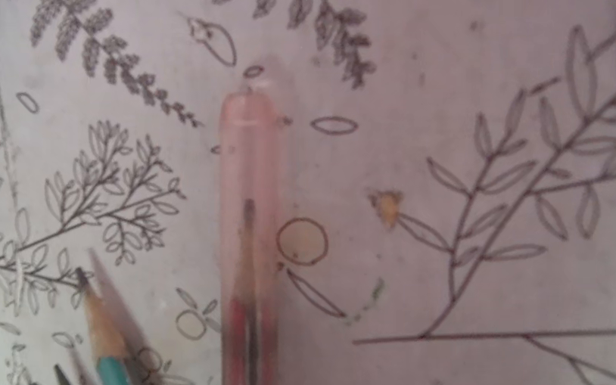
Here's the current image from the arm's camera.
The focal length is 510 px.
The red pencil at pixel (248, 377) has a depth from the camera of 9.0 centimetres.
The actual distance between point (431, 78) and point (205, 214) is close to 4.2 centimetres.
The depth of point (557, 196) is 7.7 centimetres.
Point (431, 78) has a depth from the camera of 7.7 centimetres.
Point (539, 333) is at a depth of 8.2 centimetres.
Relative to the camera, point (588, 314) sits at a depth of 8.0 centimetres.
